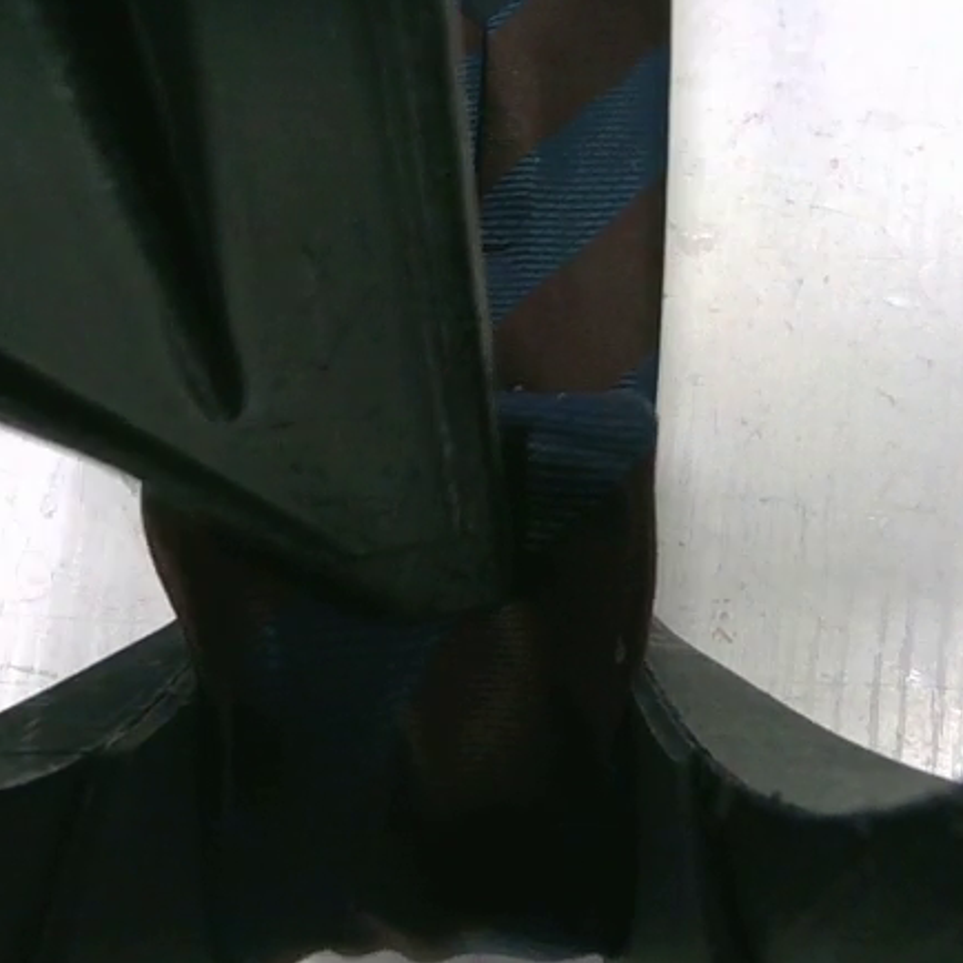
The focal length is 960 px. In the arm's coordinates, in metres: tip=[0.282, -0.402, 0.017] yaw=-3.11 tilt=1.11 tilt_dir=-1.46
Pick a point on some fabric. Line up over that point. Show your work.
Fabric: pixel (418, 779)
Spot straight below the gripper: (446, 583)
Gap right in the picture ≈ 0.005 m, ignoring height (the point only appears left of the landing spot because of the viewpoint)
Gap up in the picture ≈ -0.026 m
Picture right, in the arm's axes = (cos(yaw), sin(yaw)) = (cos(-3.11), sin(-3.11)) = (-1.000, -0.032)
Picture up, in the arm's axes = (-sin(yaw), cos(yaw)) = (0.032, -1.000)
Move = gap right · picture right + gap up · picture up = 0.005 · (-1.000, -0.032) + (-0.026) · (0.032, -1.000) = (-0.006, 0.026) m
New position = tip + move = (0.282, -0.402) + (-0.006, 0.026) = (0.276, -0.376) m
Distance to move = √((-0.006)² + 0.026²) = 0.027 m
Lined up already (within 0.02 m)? 0.027 ≥ 0.02, so no
